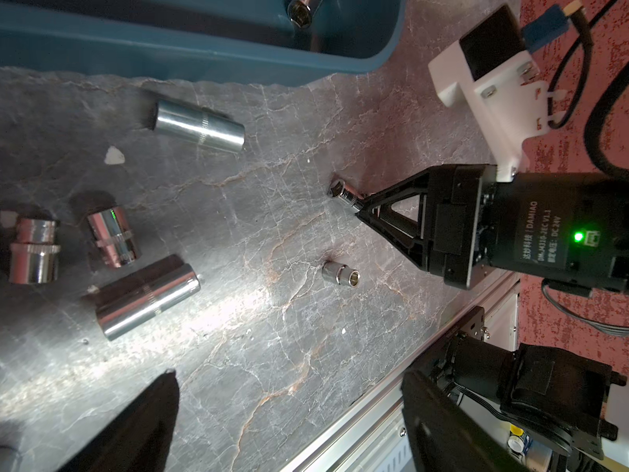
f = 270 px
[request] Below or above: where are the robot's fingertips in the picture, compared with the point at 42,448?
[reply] above
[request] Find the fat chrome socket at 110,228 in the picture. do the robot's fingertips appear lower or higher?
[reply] lower
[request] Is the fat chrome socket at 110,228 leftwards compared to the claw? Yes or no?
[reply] yes
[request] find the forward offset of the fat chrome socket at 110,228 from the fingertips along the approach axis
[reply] 4.9 centimetres
